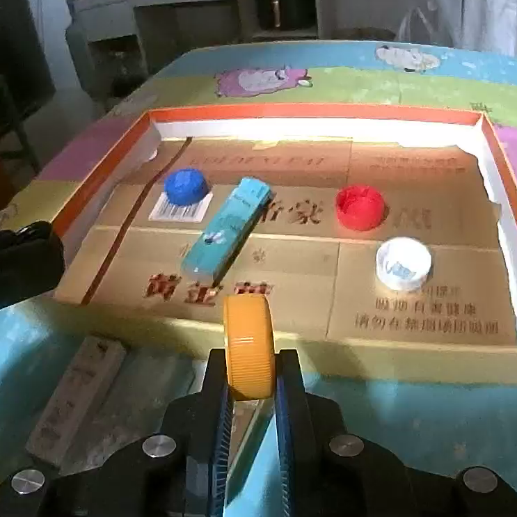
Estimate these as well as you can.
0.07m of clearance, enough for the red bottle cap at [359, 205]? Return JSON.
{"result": true}

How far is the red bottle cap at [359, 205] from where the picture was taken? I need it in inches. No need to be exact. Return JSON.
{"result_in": 10}

